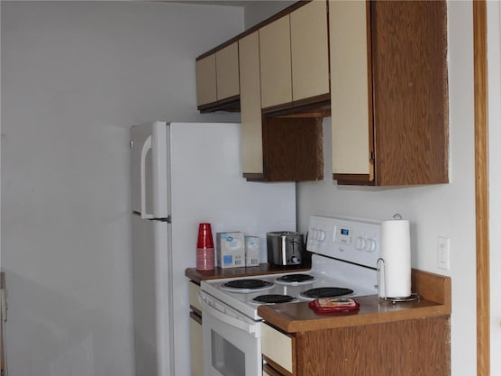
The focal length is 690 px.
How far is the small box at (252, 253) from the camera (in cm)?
361.1
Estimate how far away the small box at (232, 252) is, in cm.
356.4
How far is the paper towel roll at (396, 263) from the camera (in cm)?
261.7
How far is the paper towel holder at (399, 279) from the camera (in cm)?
265.8
